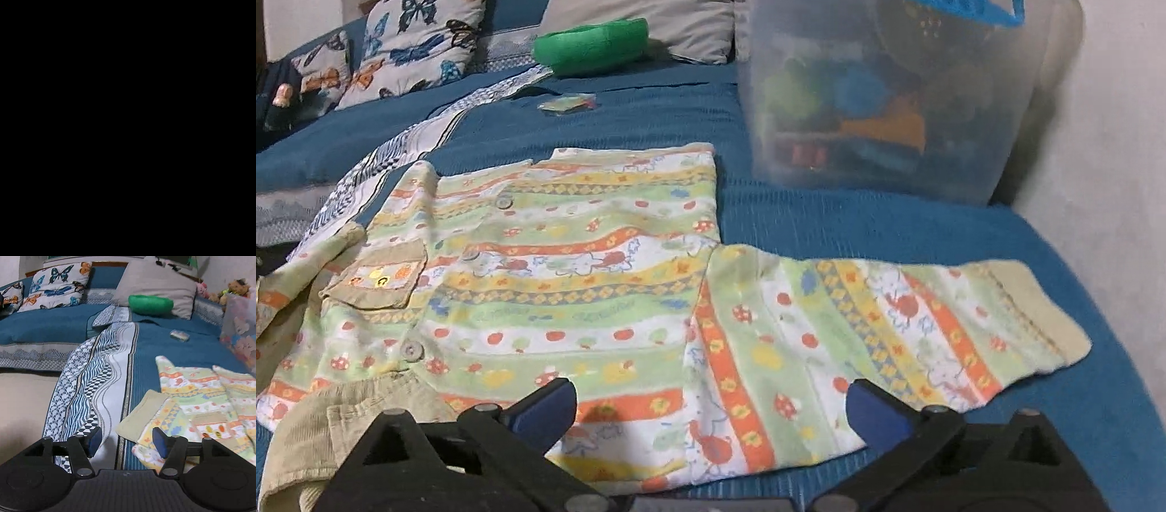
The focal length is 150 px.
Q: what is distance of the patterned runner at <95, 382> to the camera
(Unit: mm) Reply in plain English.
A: It's 261mm away.
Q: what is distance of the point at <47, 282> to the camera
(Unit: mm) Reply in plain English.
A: It's 892mm away.
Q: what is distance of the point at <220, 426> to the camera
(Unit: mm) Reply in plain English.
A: It's 196mm away.
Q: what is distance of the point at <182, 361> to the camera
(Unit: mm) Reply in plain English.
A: It's 341mm away.
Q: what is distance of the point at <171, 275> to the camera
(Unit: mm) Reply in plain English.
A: It's 873mm away.
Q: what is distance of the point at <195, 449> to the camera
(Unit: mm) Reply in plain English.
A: It's 85mm away.
